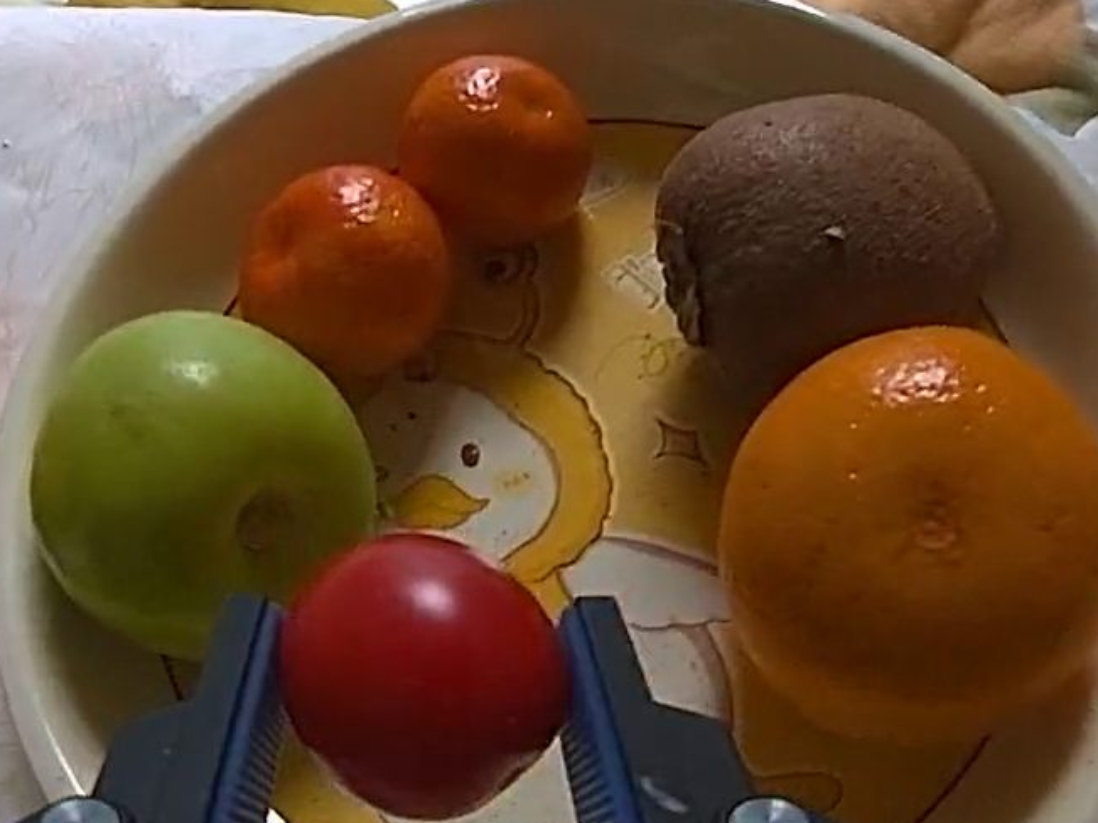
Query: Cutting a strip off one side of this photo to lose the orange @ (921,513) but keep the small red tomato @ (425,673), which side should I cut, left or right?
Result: right
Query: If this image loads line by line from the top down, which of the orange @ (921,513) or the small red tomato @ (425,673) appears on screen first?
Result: the orange
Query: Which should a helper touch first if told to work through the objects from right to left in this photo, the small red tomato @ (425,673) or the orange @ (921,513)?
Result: the orange
